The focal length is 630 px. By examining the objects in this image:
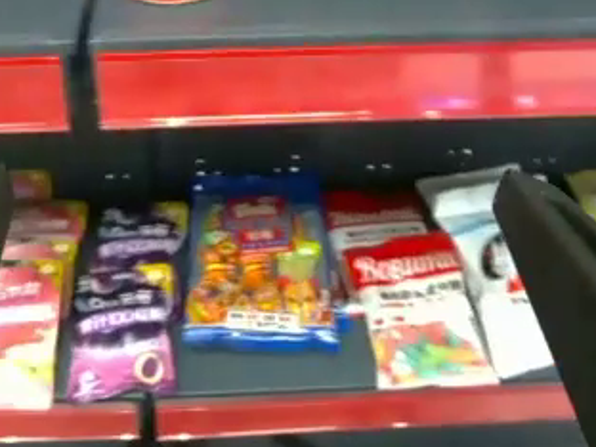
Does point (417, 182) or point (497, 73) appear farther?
point (417, 182)

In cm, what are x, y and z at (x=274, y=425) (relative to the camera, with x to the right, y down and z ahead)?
(-2.6, 21.0, 65.3)

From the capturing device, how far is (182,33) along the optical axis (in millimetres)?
324

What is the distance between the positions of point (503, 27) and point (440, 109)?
0.053m

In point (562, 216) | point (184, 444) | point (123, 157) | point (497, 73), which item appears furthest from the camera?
point (184, 444)

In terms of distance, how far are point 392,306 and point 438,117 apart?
0.369 metres

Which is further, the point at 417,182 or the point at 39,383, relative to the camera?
the point at 417,182

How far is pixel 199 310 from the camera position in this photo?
661mm

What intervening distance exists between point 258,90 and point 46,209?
515 millimetres

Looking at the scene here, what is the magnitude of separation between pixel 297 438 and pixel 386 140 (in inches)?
20.35

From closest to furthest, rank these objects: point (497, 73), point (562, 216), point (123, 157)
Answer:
point (562, 216)
point (497, 73)
point (123, 157)

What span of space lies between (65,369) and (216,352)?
15.9 cm

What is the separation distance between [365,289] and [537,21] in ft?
1.291

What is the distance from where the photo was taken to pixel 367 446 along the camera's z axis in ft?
3.374

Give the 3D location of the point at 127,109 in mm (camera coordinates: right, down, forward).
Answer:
(-91, -60, 322)

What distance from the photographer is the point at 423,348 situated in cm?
67.8

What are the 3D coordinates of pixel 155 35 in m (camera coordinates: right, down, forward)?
(-0.075, -0.099, 0.321)

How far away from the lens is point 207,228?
730mm

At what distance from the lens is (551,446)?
3.513 ft

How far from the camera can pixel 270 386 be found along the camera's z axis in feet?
2.117

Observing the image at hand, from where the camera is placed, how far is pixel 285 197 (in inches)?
30.41

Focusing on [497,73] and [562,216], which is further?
[497,73]

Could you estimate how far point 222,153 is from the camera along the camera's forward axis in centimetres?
77.1
